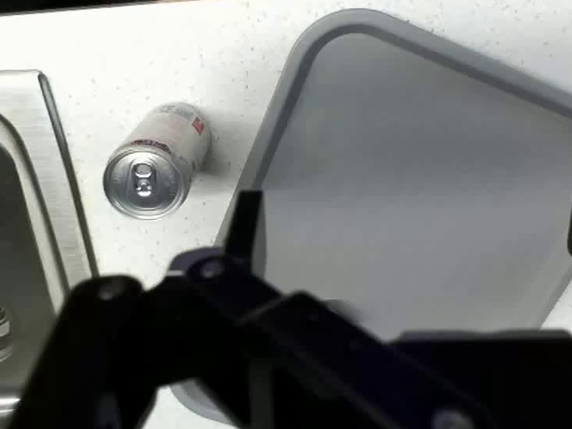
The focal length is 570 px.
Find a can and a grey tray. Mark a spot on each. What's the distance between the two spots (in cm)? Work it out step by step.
Can: at (154, 162), depth ≈ 37.1 cm
Grey tray: at (425, 153), depth ≈ 48.0 cm
Offset in the image plane ≈ 19.8 cm
Depth offset = 48.0 − 37.1 = 10.9 cm
Total distance = √(offset in the image plane² + depth offset²) = √(19.8² + 10.9²) = 22.6 cm
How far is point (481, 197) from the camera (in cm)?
49.3
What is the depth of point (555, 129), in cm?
47.4
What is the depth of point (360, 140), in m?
0.475
